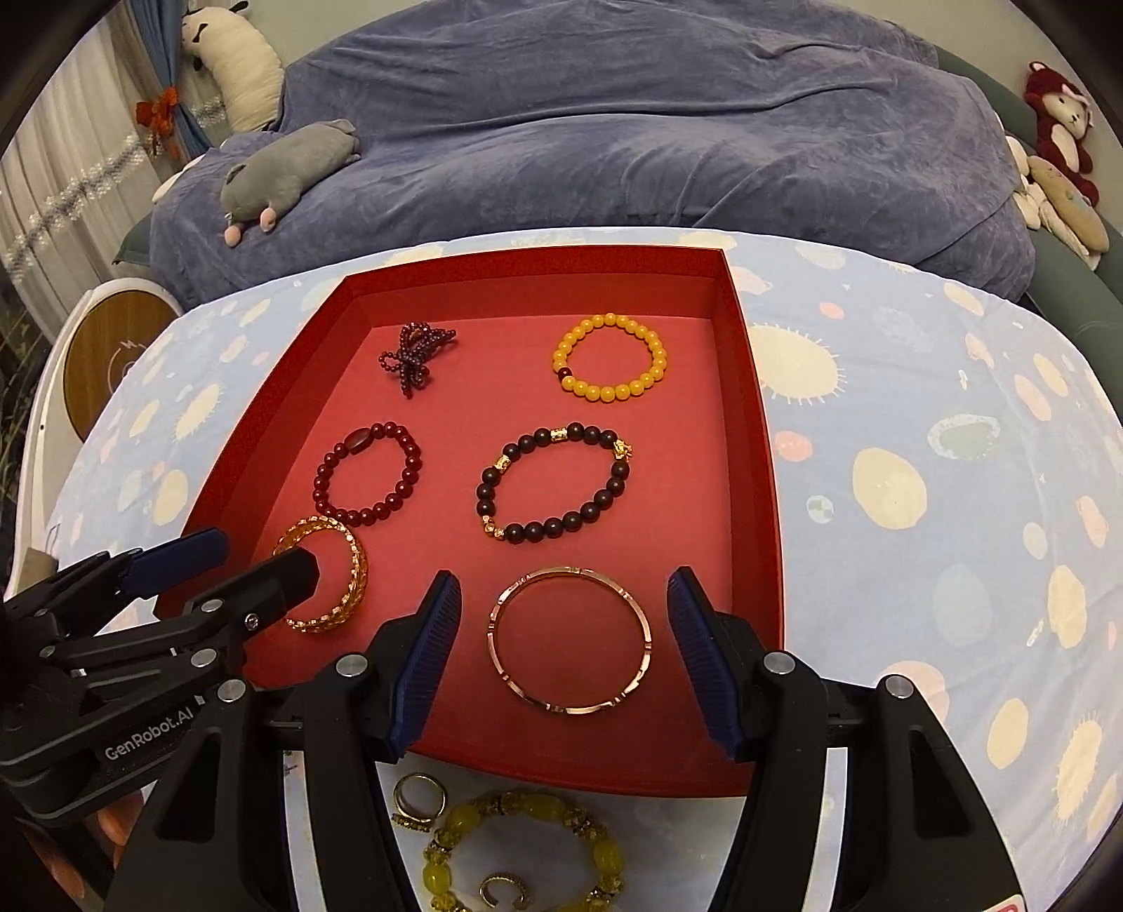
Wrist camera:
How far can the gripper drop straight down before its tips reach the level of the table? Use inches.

1.4 inches.

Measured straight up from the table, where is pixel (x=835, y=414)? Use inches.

0.0 inches.

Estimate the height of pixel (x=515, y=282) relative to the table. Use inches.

1.1 inches.

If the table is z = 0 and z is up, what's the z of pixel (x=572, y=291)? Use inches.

0.8 inches.

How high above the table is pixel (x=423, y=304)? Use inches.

0.7 inches.

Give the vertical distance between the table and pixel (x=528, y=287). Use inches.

0.9 inches.

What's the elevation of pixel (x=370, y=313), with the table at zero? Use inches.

0.6 inches.

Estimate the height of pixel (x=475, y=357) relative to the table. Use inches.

0.0 inches.

